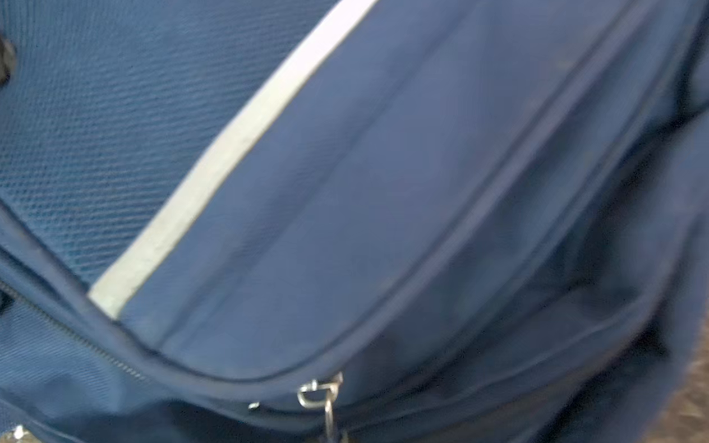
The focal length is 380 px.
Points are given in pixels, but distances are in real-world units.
d(pixel <91, 129>, pixel <489, 91>): 9.8 cm.
measured distance pixel <452, 17> to pixel <537, 58>: 2.2 cm.
depth reading for pixel <452, 17>: 9.1 cm.
distance from camera to pixel <167, 158>: 8.6 cm.
camera depth of pixel <489, 91>: 9.2 cm.
